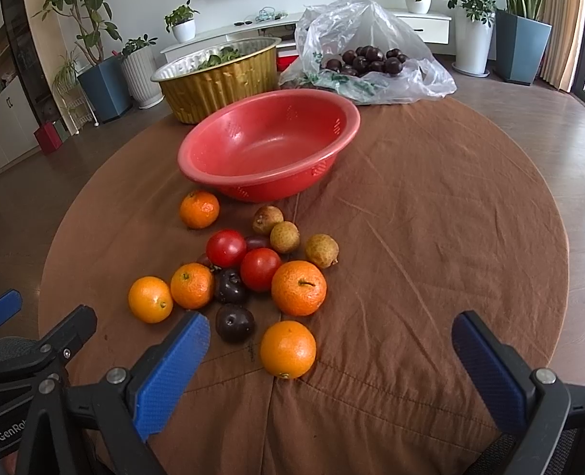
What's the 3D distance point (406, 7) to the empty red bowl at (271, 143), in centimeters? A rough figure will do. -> Estimated: 213 cm.
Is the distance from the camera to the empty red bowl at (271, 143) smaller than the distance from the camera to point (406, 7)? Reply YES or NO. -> YES
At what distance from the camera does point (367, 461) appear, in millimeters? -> Its depth is about 133 mm.
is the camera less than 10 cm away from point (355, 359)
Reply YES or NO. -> NO
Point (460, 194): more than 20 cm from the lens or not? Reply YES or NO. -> YES
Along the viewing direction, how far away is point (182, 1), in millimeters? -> Close to 1580 mm.
